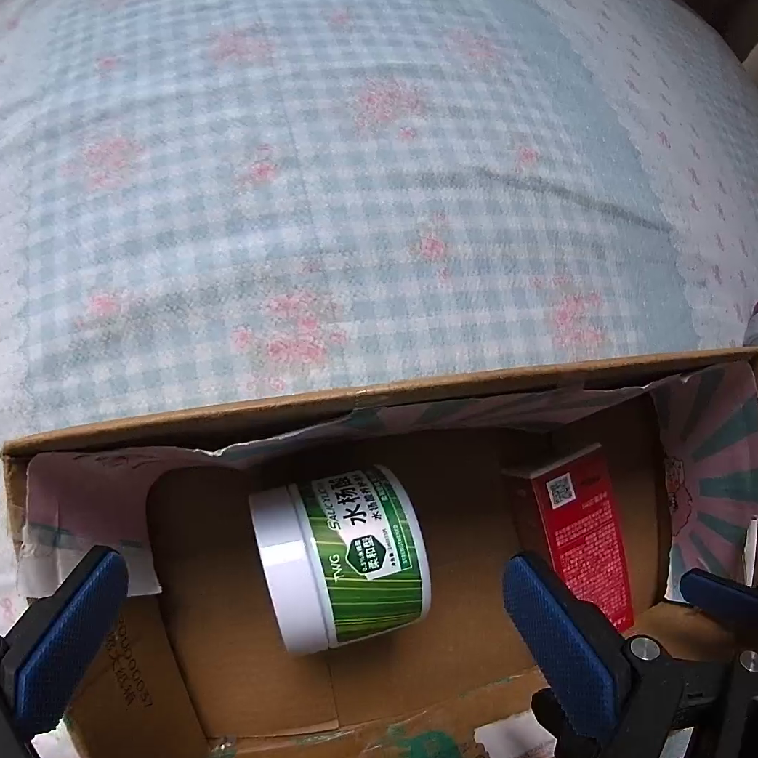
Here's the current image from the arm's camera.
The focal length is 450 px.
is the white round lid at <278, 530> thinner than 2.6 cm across yes
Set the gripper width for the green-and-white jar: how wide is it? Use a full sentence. The real-world width of the green-and-white jar is close to 5.4 cm.
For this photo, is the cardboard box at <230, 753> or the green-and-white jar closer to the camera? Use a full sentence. When the cardboard box at <230, 753> and the green-and-white jar are compared by distance to the camera, the closer is the green-and-white jar.
